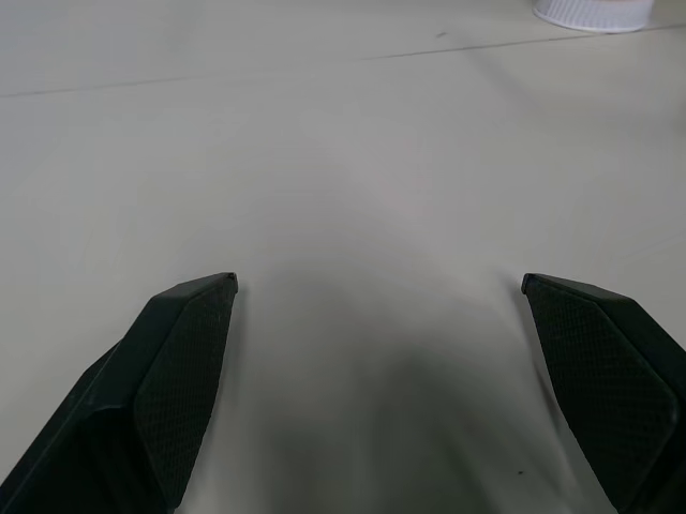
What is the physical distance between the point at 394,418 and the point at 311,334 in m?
0.028

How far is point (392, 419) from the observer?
9.1 centimetres

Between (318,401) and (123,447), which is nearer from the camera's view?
(123,447)

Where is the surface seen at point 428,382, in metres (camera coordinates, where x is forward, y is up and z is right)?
(0.096, -0.028, 0.019)

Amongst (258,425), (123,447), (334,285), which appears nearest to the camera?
(123,447)

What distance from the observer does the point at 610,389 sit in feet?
0.221

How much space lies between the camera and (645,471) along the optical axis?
0.060 m

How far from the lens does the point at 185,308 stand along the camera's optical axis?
2.85 inches

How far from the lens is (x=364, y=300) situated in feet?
0.362

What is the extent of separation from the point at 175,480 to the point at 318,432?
0.101 feet

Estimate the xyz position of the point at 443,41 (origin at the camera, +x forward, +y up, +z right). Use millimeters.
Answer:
(233, 122, 56)

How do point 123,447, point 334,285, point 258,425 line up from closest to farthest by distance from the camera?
1. point 123,447
2. point 258,425
3. point 334,285

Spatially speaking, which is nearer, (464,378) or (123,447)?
(123,447)

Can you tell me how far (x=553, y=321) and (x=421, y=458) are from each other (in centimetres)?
3.9

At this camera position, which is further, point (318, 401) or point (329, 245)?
point (329, 245)

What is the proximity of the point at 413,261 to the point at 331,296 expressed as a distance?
0.026 m

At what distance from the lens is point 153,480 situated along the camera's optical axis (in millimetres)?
61

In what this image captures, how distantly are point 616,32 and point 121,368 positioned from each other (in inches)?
12.74

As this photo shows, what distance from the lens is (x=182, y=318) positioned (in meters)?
0.071

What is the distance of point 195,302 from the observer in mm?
77

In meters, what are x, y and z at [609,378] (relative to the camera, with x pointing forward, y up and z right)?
(0.068, -0.020, 0.043)

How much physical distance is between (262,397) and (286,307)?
0.079 feet

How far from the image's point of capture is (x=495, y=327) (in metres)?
0.106
